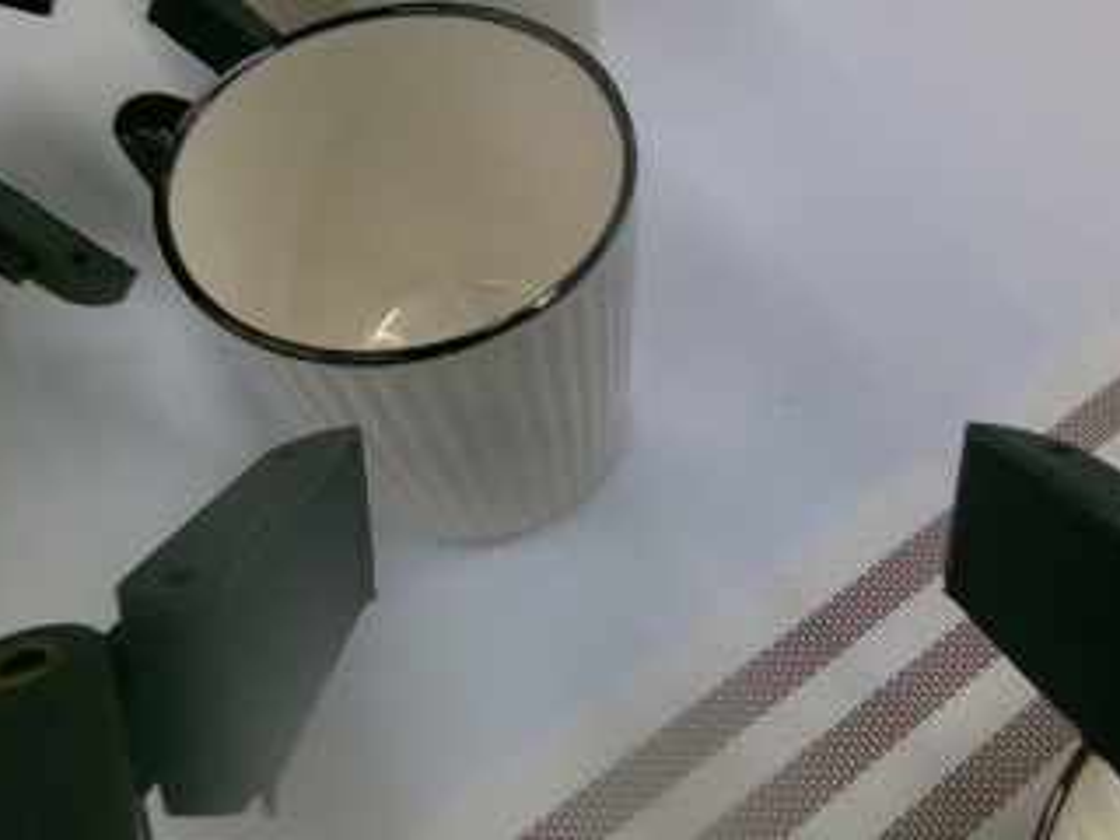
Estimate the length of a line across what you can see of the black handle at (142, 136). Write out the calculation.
Physical size: about 1.7 cm
Endpoints: (133, 165), (157, 96)
Size in the image = sqrt((157 - 133)^2 + (165 - 96)^2) = 73 px
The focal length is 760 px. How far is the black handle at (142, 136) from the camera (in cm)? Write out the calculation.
Distance = focal length * physical size / size in the image = 760 * 1.7 / 73 = 17.7 cm
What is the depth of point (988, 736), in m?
0.18
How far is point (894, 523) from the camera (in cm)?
20.1
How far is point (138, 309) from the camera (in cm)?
24.2
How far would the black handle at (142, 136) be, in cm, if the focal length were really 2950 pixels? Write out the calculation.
Distance = focal length * physical size / size in the image = 2950 * 1.7 / 73 = 68.7 cm
